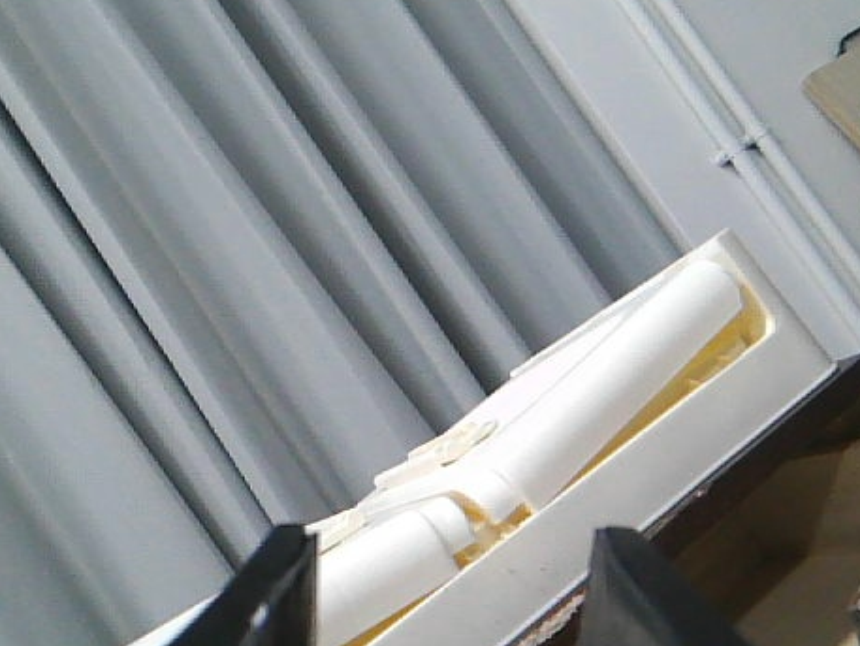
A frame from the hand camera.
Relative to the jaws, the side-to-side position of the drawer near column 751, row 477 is 113 millimeters right.
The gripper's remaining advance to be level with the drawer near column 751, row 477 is 200 millimeters.
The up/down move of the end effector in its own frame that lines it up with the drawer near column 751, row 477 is 99 millimeters down.
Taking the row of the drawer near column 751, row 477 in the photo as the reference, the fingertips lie below it.
